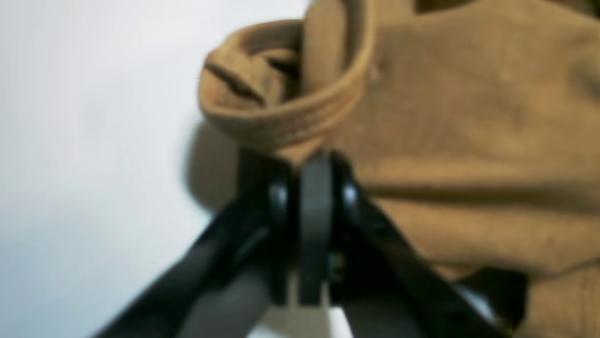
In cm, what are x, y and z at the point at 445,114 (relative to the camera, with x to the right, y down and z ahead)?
(4.3, -1.6, 11.0)

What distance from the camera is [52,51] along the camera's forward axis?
12.6 centimetres

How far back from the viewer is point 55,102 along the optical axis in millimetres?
121

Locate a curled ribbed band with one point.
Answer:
(281, 95)

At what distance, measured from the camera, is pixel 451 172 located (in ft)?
0.345

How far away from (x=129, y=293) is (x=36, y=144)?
5.6cm

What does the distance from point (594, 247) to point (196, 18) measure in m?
0.147

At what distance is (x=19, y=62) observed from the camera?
12.4 centimetres

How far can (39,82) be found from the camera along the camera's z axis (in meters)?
0.122

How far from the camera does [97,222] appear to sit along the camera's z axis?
4.34 inches

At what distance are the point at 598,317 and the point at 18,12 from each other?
211 millimetres

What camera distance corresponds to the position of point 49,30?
128mm

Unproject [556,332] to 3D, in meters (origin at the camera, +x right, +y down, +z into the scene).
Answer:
(0.075, 0.048, 0.103)

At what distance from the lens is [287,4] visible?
0.455ft

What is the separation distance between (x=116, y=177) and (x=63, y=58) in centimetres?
4.6
